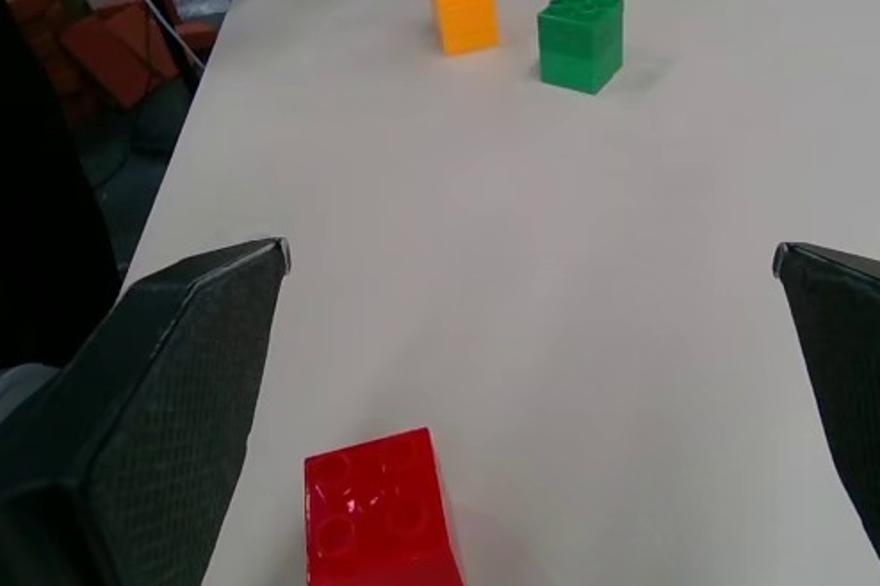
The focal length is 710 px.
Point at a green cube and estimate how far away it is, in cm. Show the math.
Pixel: (579, 24)
Opposite edges: (540, 40), (622, 40)
Size in pixels = 622 - 540 = 82 px
Actual size ≈ 3.9 cm
Depth = focal length × actual size / size in pixels = 710 × 3.9 / 82 = 33.8 cm
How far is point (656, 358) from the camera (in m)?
0.213
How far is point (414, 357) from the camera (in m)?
0.225
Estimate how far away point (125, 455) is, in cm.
5.8
